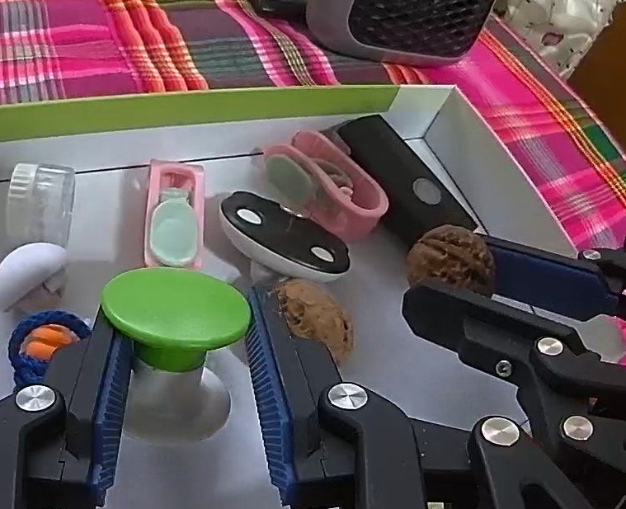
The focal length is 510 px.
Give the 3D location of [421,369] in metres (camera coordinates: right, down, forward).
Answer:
(0.040, 0.041, 0.176)

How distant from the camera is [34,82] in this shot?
18.0 cm

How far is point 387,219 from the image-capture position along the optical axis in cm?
19.8

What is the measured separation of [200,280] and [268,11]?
21.4cm

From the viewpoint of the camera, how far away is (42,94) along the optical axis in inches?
7.03

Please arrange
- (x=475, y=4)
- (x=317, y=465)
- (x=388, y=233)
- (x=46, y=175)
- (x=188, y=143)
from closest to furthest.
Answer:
(x=317, y=465)
(x=46, y=175)
(x=188, y=143)
(x=388, y=233)
(x=475, y=4)

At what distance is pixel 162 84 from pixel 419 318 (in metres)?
0.146

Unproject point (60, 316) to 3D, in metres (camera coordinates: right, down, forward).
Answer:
(-0.059, 0.017, 0.111)

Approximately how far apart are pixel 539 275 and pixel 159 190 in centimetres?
12.6

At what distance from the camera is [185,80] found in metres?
0.213

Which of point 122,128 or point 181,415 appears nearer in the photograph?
point 181,415

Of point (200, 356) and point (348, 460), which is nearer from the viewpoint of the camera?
point (348, 460)

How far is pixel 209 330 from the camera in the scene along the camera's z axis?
0.101 metres

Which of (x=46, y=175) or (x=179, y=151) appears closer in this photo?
(x=46, y=175)

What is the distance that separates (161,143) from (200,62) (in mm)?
78

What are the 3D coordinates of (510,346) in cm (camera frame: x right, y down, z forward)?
(5.3, 2.5, 12.7)

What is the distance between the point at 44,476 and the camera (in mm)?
64

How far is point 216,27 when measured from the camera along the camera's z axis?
243 mm

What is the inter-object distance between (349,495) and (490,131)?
0.594ft

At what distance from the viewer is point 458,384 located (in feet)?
0.586

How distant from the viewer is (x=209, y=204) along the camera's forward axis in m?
0.180

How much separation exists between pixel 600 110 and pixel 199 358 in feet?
3.572

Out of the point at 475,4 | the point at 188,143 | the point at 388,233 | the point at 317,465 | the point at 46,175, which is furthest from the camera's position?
the point at 475,4
